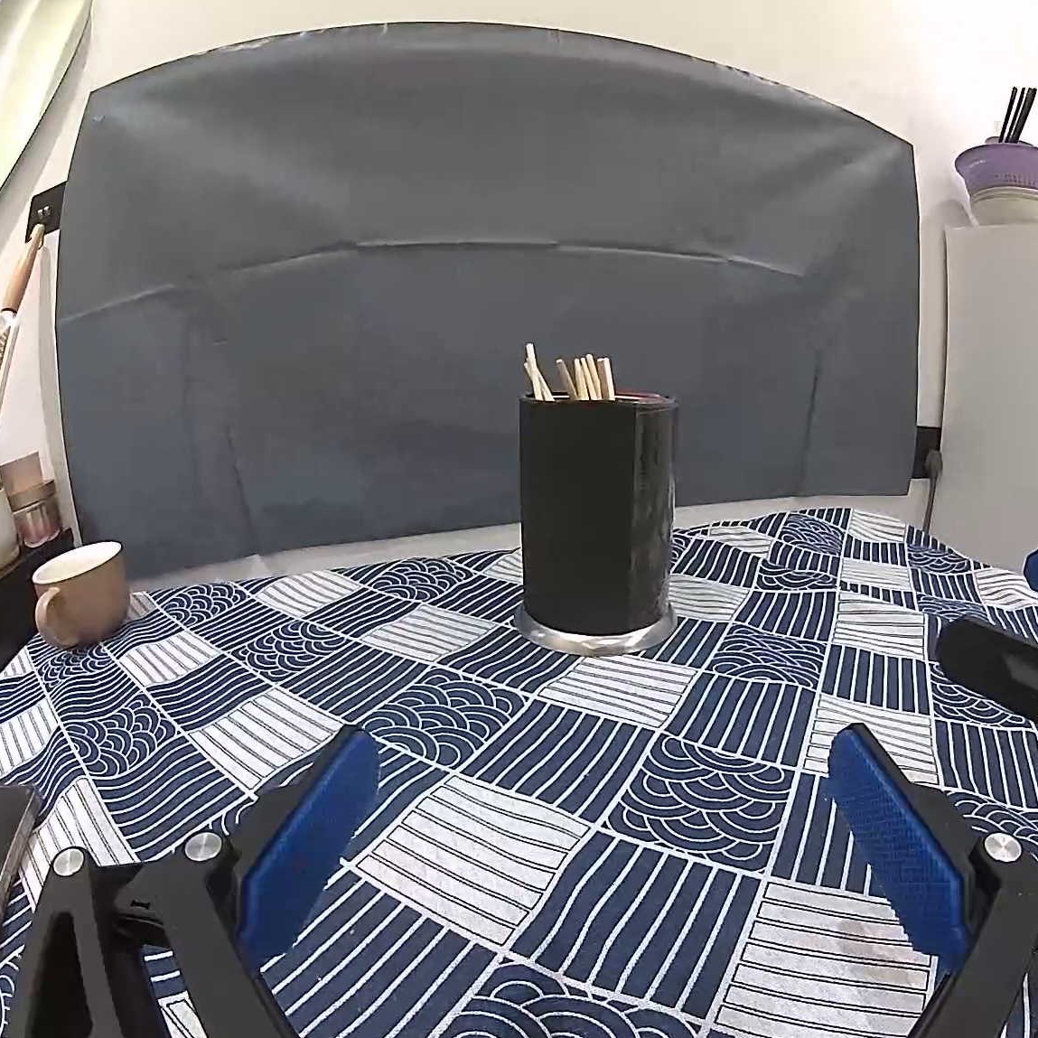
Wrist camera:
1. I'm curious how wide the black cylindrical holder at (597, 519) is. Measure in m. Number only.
0.097
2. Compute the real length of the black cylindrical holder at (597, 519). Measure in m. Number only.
0.159
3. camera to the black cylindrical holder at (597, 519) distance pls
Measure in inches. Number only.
13.0
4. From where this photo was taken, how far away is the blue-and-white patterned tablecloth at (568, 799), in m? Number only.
0.235
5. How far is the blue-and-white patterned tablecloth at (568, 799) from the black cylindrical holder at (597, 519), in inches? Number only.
6.5
